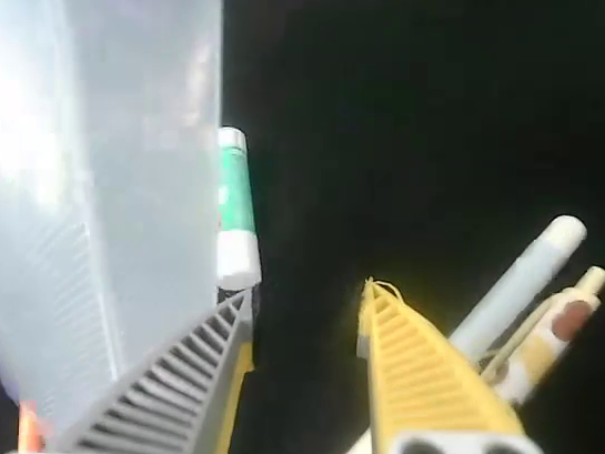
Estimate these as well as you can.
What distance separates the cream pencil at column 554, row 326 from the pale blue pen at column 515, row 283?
18mm
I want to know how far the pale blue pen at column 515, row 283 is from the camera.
170mm
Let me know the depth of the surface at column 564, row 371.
172mm
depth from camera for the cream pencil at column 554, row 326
162mm
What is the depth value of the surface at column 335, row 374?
204mm
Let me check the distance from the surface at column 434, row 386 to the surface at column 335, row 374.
117mm
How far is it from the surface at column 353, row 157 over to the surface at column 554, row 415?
141mm
